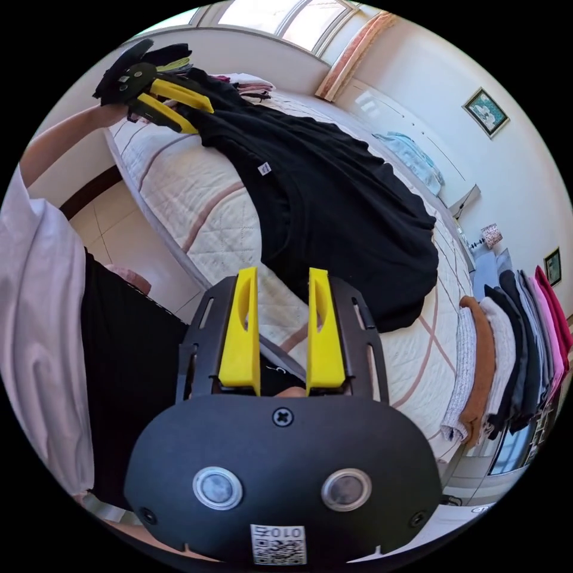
Next: the surface at (176, 272) or the surface at (318, 374), which is closer to the camera? Answer in a sentence.

The surface at (318, 374) is closer to the camera.

From where this photo was taken, how far away is the surface at (254, 145)? Tell me briefly.

Roughly 21.8 cm.

The surface at (318, 374) and the surface at (176, 272): distance? Tell me briefly.

Estimated: 88.6 cm.

Does the surface at (413, 360) sit beyond the 11 cm mark from the camera? (yes/no)

yes

